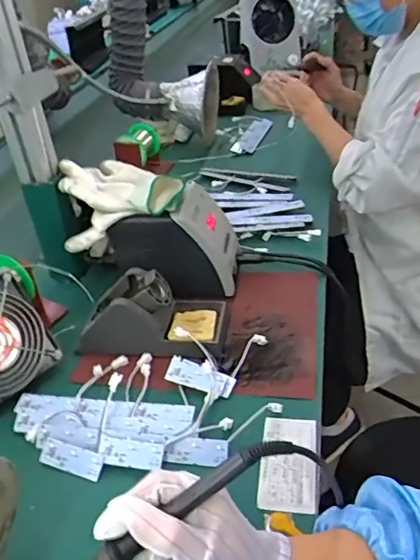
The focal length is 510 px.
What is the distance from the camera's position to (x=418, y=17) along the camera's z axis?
95.6 cm

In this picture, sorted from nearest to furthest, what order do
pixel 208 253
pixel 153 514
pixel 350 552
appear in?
pixel 153 514
pixel 350 552
pixel 208 253

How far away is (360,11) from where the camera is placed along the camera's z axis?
3.010ft

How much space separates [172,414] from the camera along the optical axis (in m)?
0.522

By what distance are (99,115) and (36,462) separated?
0.863 meters

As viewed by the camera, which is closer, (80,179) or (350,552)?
(350,552)

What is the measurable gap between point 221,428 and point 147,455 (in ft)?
0.249

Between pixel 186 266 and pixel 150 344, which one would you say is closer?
pixel 150 344

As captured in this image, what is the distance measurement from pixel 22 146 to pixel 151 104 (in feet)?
1.614

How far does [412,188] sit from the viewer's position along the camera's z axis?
85.3cm

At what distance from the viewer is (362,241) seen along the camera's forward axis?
0.993 meters

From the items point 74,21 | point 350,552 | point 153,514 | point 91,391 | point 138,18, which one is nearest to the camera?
point 153,514

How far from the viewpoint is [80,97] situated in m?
1.342

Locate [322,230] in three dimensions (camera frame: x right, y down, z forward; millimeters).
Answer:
(170, -75, 777)

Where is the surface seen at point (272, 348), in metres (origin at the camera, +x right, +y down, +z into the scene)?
(0.073, 0.081, 0.603)

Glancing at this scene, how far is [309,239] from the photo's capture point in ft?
2.540

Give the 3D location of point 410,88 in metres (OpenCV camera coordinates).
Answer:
(0.324, -0.309, 0.841)

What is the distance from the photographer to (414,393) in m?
1.292

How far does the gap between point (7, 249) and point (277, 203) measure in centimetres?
68.1

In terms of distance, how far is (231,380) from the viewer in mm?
555

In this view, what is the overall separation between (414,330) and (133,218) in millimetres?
639

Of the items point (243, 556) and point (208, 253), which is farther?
point (208, 253)

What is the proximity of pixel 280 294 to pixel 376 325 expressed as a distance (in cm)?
40.4
